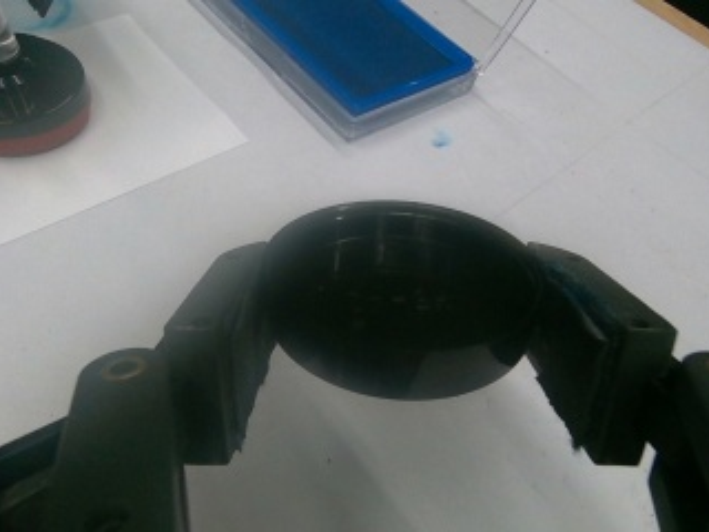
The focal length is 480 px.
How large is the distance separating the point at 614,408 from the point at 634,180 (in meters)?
0.209

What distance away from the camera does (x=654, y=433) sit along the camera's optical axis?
0.070 m

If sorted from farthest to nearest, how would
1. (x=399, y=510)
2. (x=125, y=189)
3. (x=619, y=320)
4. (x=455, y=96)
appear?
(x=455, y=96) > (x=125, y=189) > (x=399, y=510) > (x=619, y=320)

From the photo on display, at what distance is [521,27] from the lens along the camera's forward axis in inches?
12.18

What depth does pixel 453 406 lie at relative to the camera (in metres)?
0.155

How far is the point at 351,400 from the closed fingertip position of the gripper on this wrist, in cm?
5.3

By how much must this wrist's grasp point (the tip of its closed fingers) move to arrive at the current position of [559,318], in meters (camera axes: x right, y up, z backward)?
(0.026, -0.003, 0.029)

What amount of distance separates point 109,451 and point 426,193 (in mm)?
172

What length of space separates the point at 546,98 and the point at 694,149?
90mm

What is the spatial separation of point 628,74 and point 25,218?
33.6 centimetres

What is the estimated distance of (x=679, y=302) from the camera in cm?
20.1

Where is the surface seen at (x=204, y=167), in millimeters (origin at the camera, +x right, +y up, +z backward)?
(-59, 39, -191)

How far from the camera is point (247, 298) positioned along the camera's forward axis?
80mm

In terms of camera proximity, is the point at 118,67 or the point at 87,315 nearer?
the point at 87,315

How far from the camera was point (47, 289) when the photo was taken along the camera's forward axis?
0.150 m

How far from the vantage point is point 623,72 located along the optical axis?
304mm

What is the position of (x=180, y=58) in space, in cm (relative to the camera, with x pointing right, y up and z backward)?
(-8.1, 9.7, -22.5)

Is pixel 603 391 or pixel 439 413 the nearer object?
pixel 603 391

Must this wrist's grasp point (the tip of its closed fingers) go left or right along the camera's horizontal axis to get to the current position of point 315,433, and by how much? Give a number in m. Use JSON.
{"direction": "left", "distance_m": 0.021}

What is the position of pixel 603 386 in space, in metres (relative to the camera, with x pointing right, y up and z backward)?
(0.038, -0.019, -0.073)

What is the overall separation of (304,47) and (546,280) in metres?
0.181

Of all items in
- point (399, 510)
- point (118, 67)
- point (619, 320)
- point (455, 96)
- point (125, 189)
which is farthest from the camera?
point (455, 96)

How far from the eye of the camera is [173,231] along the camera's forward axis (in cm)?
17.1

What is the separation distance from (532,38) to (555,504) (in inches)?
10.84

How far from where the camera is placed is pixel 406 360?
0.076 metres

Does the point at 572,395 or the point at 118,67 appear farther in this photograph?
the point at 118,67

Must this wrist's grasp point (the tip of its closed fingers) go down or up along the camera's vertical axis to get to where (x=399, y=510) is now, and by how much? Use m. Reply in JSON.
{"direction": "down", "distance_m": 0.062}
